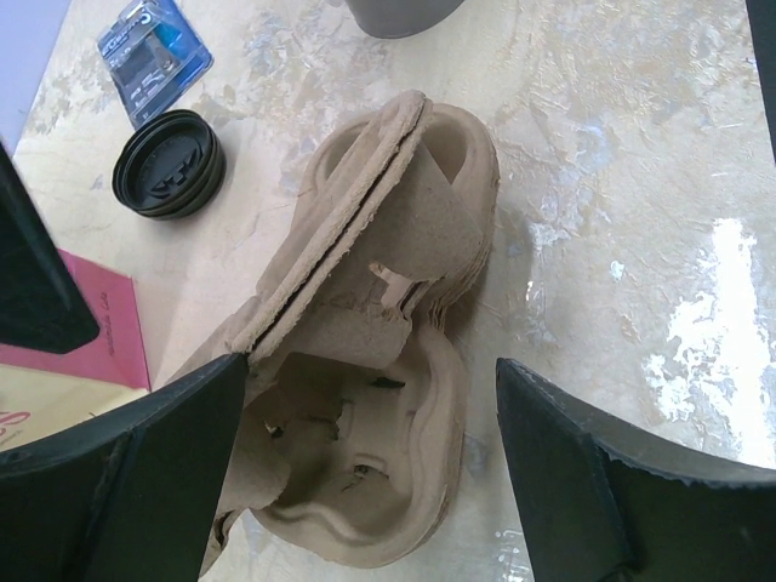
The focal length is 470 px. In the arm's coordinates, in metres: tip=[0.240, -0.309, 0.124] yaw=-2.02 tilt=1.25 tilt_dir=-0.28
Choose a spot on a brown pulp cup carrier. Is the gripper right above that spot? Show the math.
Brown pulp cup carrier: at (346, 455)
Spot straight below the gripper: (433, 397)
Error right in the picture: about -0.065 m
Error up in the picture: about -0.020 m
Picture right, in the arm's axes = (cos(yaw), sin(yaw)) = (cos(-2.02), sin(-2.02)) = (-0.434, -0.901)
Picture up, in the arm's axes = (-sin(yaw), cos(yaw)) = (0.901, -0.434)
Move = error right * picture right + error up * picture up = -0.065 * (-0.434, -0.901) + (-0.020) * (0.901, -0.434) = (0.010, 0.067) m
New position = tip + move = (0.240, -0.309) + (0.010, 0.067) = (0.250, -0.242) m
Length of the move = sqrt(0.010^2 + 0.067^2) = 0.068 m
Lined up (within 0.02 m)? 0.068 >= 0.02, so no
